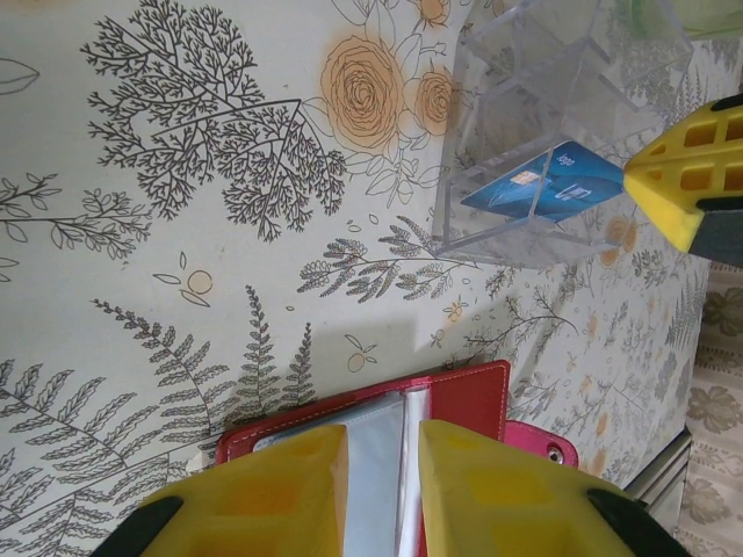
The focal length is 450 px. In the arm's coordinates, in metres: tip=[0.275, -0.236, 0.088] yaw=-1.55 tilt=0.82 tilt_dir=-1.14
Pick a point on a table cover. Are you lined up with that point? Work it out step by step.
Table cover: pixel (174, 267)
Going straight down, the gripper lands at: (226, 363)
Gap right in the image: about -0.014 m
Gap up in the image: about 0.032 m
Image right, in the arm's axes = (cos(yaw), sin(yaw)) = (cos(-1.55), sin(-1.55)) = (0.021, -1.000)
Image up, in the arm's axes = (-sin(yaw), cos(yaw)) = (1.000, 0.021)
Move = gap right * image right + gap up * image up = -0.014 * (0.021, -1.000) + 0.032 * (1.000, 0.021) = (0.032, 0.015) m
Target = tip + move = (0.275, -0.236) + (0.032, 0.015) = (0.307, -0.221) m
Length of the move = sqrt(0.032^2 + 0.015^2) = 0.035 m
Lined up (within 0.02 m)? 0.035 >= 0.02, so no
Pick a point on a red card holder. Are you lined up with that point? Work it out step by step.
Red card holder: pixel (464, 400)
Going straight down, the gripper lands at: (226, 363)
Gap right in the image: about 0.117 m
Gap up in the image: about -0.047 m
Image right, in the arm's axes = (cos(yaw), sin(yaw)) = (cos(-1.55), sin(-1.55)) = (0.021, -1.000)
Image up, in the arm's axes = (-sin(yaw), cos(yaw)) = (1.000, 0.021)
Move = gap right * image right + gap up * image up = 0.117 * (0.021, -1.000) + (-0.047) * (1.000, 0.021) = (-0.045, -0.118) m
Target = tip + move = (0.275, -0.236) + (-0.045, -0.118) = (0.230, -0.354) m
Length of the move = sqrt((-0.045)^2 + (-0.118)^2) = 0.126 m
Lined up (within 0.02 m)? 0.126 >= 0.02, so no
